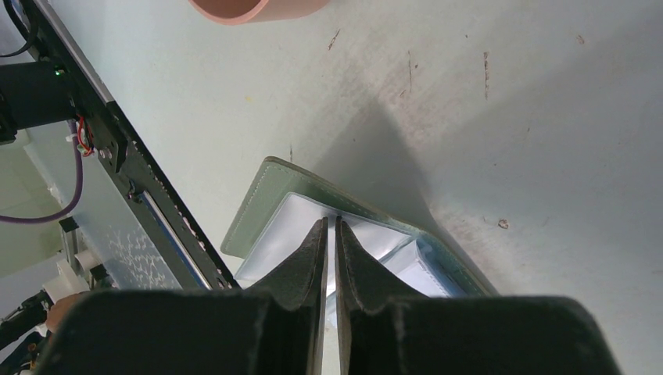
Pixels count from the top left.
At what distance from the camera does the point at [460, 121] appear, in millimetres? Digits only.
127
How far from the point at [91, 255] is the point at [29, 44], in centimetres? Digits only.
52.3
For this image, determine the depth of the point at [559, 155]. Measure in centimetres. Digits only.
11.1
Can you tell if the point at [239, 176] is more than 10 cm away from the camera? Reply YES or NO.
YES
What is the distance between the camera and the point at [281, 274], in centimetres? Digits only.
8.5
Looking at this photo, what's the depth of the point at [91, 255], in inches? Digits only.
29.0
